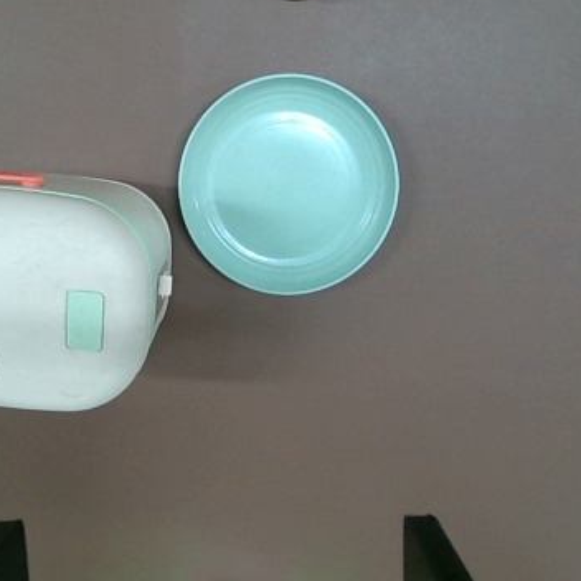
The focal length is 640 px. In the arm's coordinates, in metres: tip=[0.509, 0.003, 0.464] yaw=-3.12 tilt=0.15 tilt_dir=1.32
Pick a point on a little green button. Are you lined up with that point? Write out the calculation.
Little green button: at (83, 302)
Where the gripper would land: (272, 215)
Offset right in the image ≈ -0.125 m
Offset up in the image ≈ -0.030 m
Image right, in the arm's axes = (cos(yaw), sin(yaw)) = (cos(-3.12), sin(-3.12)) = (-1.000, -0.022)
Image up, in the arm's axes = (-sin(yaw), cos(yaw)) = (0.022, -1.000)
Move = offset right · image right + offset up · image up = -0.125 · (-1.000, -0.022) + (-0.030) · (0.022, -1.000) = (0.124, 0.033) m
Goal = tip + move = (0.509, 0.003) + (0.124, 0.033) = (0.633, 0.036) m
Length of the move = √(0.124² + 0.033²) = 0.128 m
Lined up (within 0.02 m)? 0.128 ≥ 0.02, so no
